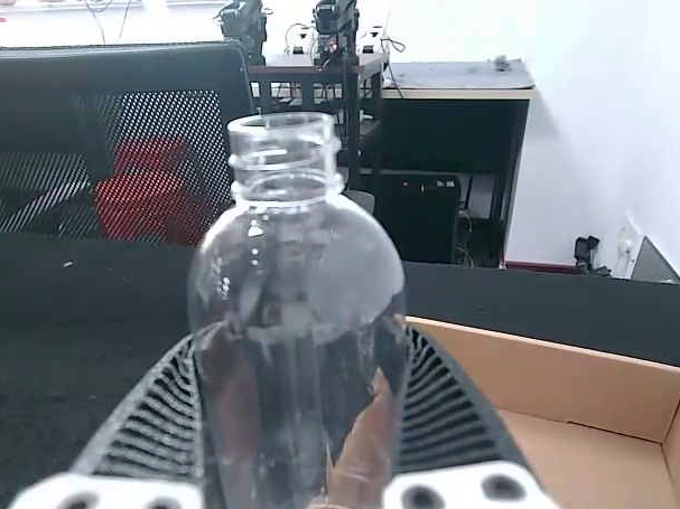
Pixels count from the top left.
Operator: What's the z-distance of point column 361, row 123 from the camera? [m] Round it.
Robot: 1.3 m
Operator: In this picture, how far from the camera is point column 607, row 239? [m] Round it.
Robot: 1.5 m
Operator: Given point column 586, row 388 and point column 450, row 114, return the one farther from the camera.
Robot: point column 450, row 114
